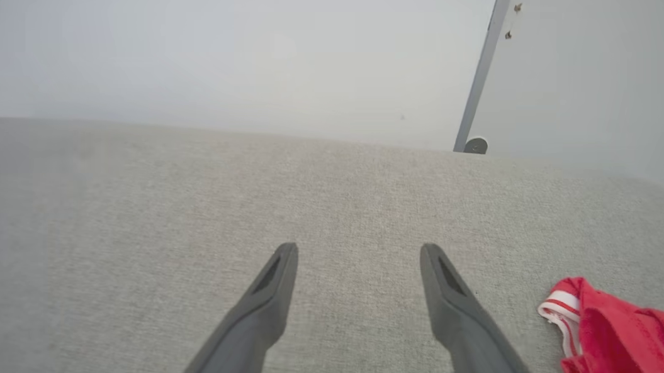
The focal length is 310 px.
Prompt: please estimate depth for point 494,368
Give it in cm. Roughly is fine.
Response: Close to 7cm.

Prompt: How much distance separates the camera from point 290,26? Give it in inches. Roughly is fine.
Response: I'd estimate 19in.

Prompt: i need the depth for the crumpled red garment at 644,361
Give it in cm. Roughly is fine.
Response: Around 12cm.

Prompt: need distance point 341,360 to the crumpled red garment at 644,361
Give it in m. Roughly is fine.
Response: roughly 0.15m

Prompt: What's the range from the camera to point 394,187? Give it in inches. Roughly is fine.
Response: 11in from the camera.

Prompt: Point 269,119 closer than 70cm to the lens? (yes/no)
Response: Yes.

